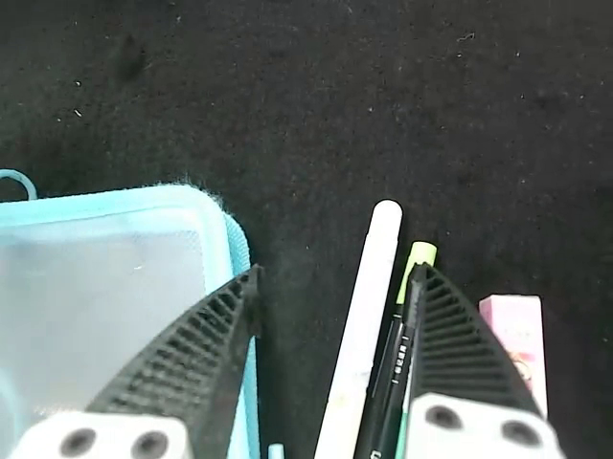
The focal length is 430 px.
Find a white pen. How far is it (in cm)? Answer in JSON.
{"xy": [362, 316], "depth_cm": 15.8}
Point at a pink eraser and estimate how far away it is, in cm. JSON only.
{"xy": [513, 338], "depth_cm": 13.9}
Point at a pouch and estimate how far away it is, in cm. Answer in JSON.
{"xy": [95, 287], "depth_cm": 19.0}
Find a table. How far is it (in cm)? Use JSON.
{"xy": [288, 95], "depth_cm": 20.5}
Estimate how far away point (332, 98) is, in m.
0.20
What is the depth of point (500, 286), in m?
0.17
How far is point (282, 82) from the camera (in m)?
0.21
